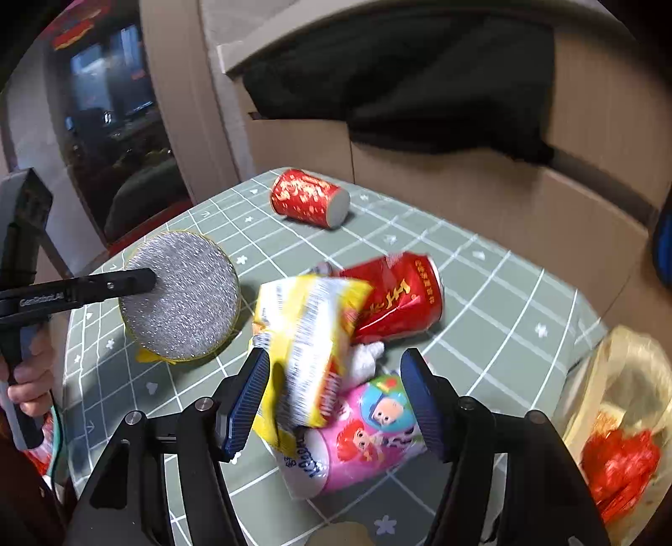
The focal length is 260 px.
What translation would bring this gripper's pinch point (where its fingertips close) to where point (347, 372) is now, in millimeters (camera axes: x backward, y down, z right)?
(-18, 16, 7)

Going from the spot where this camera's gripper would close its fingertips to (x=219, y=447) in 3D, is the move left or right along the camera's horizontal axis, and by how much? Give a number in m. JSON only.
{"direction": "left", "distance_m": 0.035}

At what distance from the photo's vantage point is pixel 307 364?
0.421 feet

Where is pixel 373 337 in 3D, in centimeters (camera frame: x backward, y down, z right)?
(-16.3, 3.4, 2.5)

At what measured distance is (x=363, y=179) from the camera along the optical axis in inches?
16.06

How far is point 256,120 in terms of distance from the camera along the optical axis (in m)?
0.589

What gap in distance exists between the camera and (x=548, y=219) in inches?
7.54

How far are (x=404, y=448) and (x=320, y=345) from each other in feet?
0.247

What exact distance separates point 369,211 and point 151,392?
33.0 centimetres

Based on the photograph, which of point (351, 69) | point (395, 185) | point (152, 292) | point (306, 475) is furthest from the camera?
point (395, 185)

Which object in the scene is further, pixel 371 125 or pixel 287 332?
pixel 371 125

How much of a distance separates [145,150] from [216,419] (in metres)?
2.017

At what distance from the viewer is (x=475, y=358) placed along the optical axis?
170 millimetres

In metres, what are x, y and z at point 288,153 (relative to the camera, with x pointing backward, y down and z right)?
(-0.550, -0.311, -0.110)

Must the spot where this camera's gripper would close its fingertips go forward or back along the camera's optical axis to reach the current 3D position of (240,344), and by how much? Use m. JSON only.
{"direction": "forward", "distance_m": 0.077}

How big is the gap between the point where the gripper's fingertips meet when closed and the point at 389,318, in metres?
0.050

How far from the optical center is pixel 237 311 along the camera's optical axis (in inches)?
8.20

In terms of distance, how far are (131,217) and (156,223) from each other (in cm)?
74.3

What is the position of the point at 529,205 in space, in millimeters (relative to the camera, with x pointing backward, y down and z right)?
(-204, -83, 204)

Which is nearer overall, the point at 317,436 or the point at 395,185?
the point at 317,436

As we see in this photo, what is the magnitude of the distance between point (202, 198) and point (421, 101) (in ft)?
2.486

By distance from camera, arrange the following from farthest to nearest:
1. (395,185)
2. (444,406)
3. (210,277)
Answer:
(395,185), (210,277), (444,406)

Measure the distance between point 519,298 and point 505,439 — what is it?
0.634 feet

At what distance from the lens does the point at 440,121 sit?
0.709 ft

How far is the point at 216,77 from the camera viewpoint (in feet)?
1.694

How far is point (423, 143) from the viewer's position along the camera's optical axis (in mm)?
261

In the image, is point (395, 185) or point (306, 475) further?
point (395, 185)
